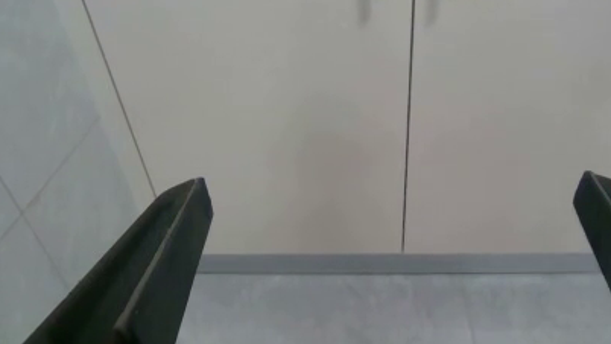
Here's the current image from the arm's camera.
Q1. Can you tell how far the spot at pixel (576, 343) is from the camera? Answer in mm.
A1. Roughly 807 mm from the viewpoint.

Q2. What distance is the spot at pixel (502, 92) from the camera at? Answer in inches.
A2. 26.1 in, roughly.

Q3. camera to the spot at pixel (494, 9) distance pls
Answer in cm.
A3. It's about 59.9 cm away.

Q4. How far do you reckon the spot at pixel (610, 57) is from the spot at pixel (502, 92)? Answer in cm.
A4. ~14.1 cm

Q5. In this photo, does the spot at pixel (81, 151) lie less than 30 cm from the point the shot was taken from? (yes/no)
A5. No.

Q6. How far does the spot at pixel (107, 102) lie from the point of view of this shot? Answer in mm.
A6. Estimated at 749 mm.

